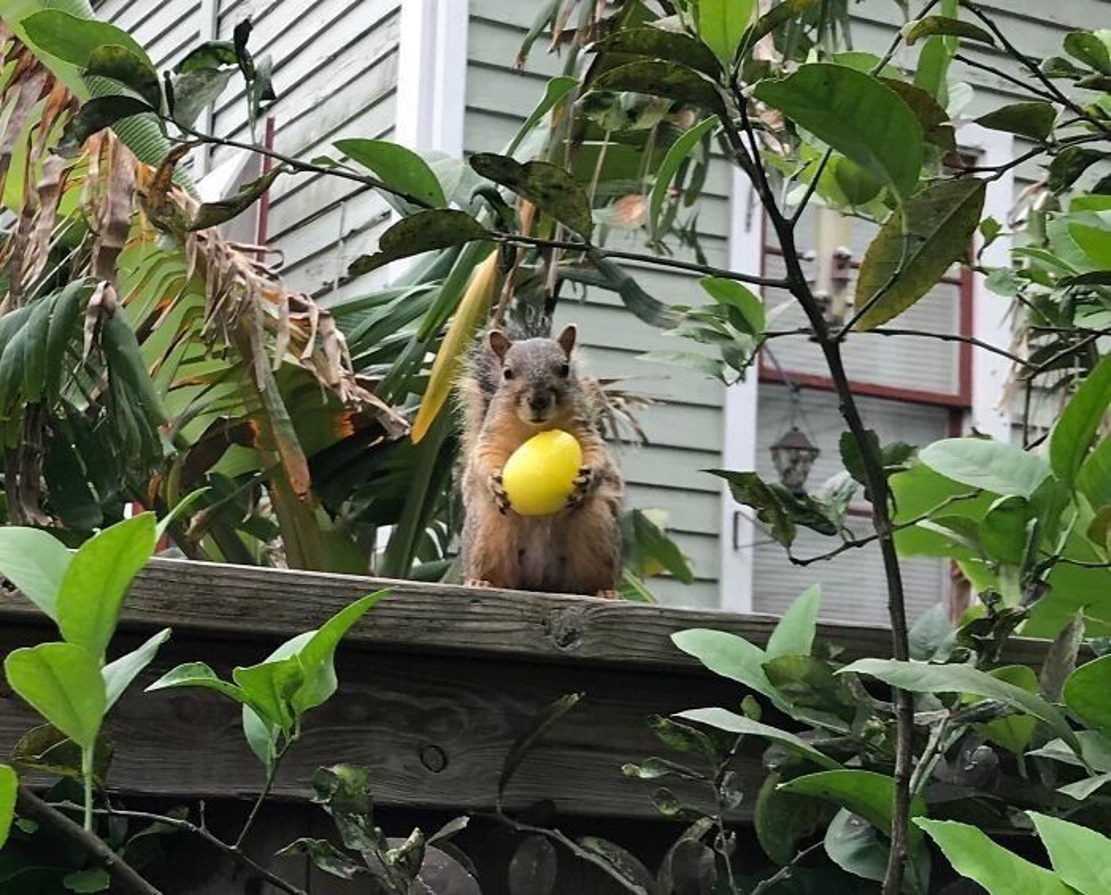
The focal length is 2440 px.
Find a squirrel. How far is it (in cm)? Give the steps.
Location: (491, 440)
Endpoints: (516, 341), (554, 592)
Size in pixels = sqrt((554 - 516)**2 + (592 - 341)**2) = 254 px
Actual size ~ 18.1 cm
Depth = focal length * actual size / size in pixels = 2440 * 18.1 / 254 = 173.9 cm
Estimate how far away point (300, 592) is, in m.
1.359
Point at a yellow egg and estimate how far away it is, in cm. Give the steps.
Location: (542, 473)
Endpoints: (516, 511), (568, 435)
Size in pixels = sqrt((568 - 516)**2 + (511 - 435)**2) = 92 px
Actual size ~ 6.1 cm
Depth = focal length * actual size / size in pixels = 2440 * 6.1 / 92 = 161.8 cm
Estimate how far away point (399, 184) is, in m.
1.320
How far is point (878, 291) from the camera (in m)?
1.308
